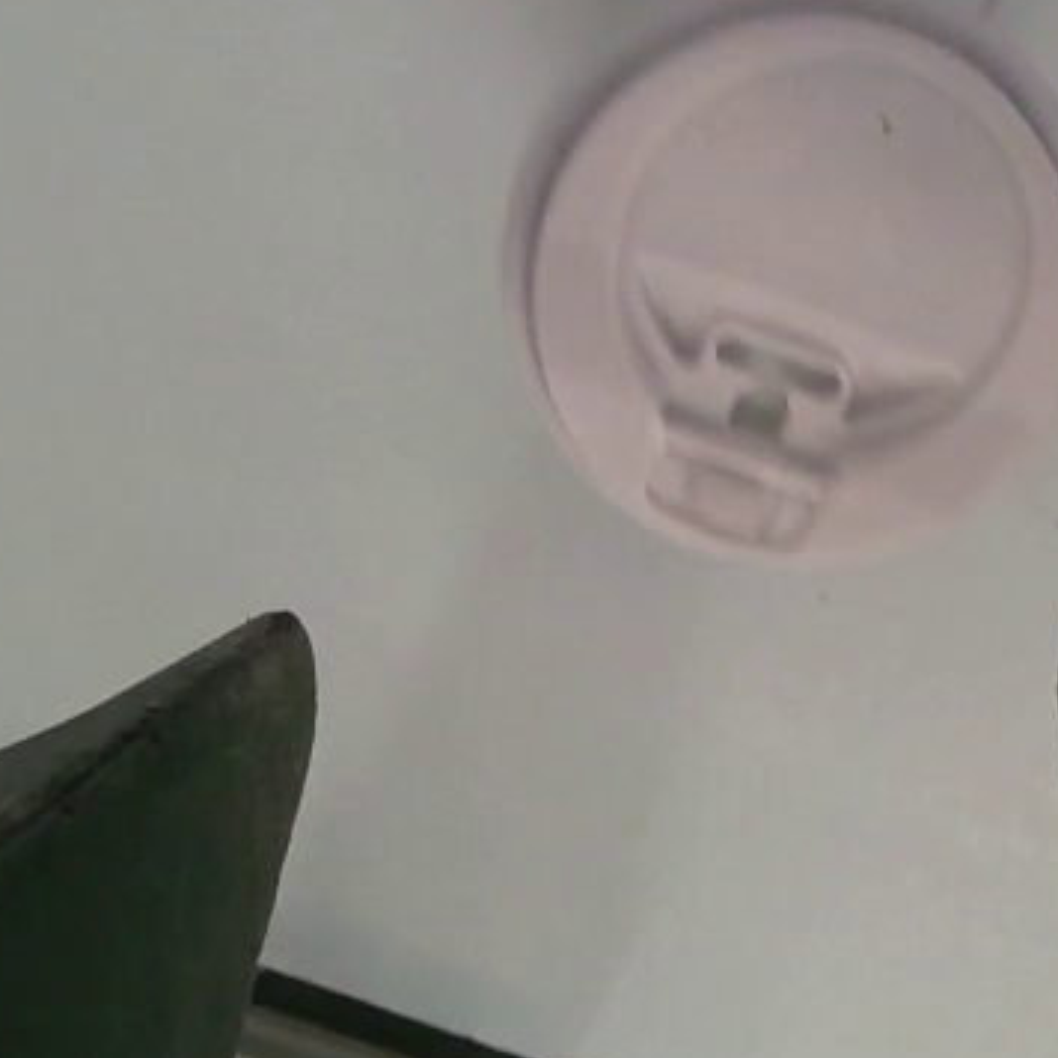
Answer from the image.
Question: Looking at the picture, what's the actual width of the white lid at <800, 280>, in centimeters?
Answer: approx. 8.3 cm

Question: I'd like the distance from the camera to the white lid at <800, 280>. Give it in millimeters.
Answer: approx. 182 mm

